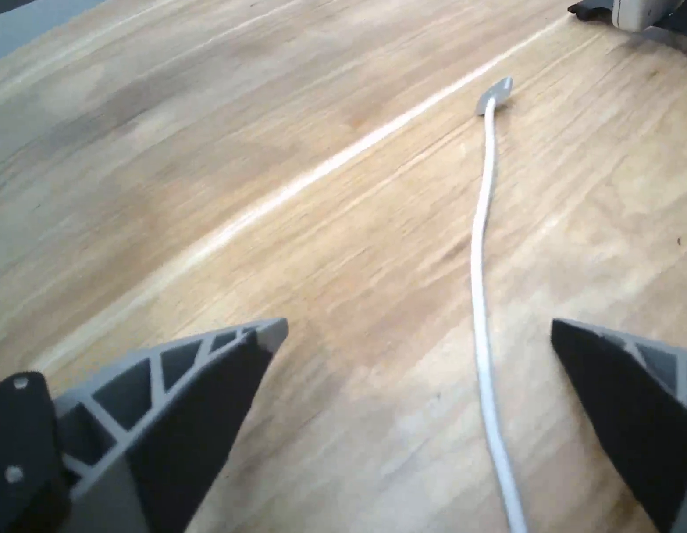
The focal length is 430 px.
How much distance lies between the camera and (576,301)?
0.12 meters

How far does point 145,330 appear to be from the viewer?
0.503ft

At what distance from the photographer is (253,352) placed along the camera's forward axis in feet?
0.34

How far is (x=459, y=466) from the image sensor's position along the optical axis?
4.07 inches

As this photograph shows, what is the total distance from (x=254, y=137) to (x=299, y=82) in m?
0.05

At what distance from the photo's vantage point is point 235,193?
18.7 centimetres

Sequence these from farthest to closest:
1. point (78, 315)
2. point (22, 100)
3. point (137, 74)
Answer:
1. point (22, 100)
2. point (137, 74)
3. point (78, 315)

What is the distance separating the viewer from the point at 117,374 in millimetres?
81

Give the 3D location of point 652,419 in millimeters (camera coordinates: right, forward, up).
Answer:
(54, 67, -29)

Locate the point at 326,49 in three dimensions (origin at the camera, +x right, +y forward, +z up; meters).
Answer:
(-0.013, 0.253, 0.134)

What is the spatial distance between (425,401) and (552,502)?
1.56 inches

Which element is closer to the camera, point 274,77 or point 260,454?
point 260,454

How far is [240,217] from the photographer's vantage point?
6.95 inches

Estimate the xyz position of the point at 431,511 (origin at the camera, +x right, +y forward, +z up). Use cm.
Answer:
(2.0, 9.9, -5.8)

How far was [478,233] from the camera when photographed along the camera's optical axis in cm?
13.8

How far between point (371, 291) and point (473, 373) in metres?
0.04

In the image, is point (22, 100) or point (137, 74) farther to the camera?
point (22, 100)

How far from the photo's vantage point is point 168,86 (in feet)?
0.89

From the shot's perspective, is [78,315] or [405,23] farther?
[405,23]

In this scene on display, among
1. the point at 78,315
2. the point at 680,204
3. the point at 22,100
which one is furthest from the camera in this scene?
the point at 22,100

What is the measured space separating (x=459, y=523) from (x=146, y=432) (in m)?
0.07

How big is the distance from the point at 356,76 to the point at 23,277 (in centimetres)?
18.7
